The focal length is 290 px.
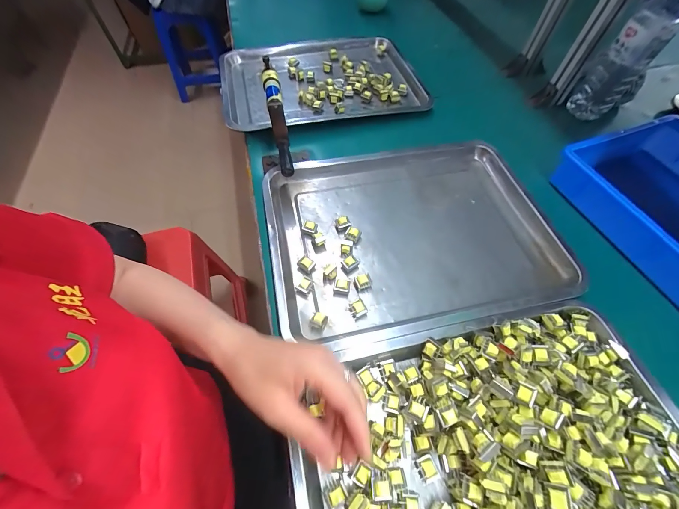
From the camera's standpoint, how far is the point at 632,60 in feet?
1.539

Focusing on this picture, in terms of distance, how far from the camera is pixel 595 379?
307mm

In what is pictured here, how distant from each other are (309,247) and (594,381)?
358mm

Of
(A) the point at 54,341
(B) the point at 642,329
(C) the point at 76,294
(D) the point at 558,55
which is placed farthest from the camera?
(B) the point at 642,329

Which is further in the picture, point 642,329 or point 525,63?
point 642,329

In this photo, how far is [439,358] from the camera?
31.3 centimetres

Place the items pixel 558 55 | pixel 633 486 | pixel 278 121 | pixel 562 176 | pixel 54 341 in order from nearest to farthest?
pixel 54 341
pixel 633 486
pixel 278 121
pixel 562 176
pixel 558 55

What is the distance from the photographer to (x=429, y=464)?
0.913 feet

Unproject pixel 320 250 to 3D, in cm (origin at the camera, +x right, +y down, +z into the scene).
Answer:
(-2.7, -0.6, 41.9)

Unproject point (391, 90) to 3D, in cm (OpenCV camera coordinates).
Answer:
(10.3, -32.2, 57.4)

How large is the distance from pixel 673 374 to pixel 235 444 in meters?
0.968

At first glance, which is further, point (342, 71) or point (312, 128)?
point (342, 71)

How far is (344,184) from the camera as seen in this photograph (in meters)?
0.466

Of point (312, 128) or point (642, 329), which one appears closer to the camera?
point (312, 128)

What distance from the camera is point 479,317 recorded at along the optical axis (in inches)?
13.57

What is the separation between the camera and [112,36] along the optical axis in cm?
169.8

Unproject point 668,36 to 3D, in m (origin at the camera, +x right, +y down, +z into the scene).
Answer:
(0.493, -0.326, 0.439)

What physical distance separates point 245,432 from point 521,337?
1.142ft

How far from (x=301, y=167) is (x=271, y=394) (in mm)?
348

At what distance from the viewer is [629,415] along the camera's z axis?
0.284 metres

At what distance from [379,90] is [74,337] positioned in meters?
0.603

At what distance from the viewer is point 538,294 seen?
364 millimetres

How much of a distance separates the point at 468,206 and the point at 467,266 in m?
0.108
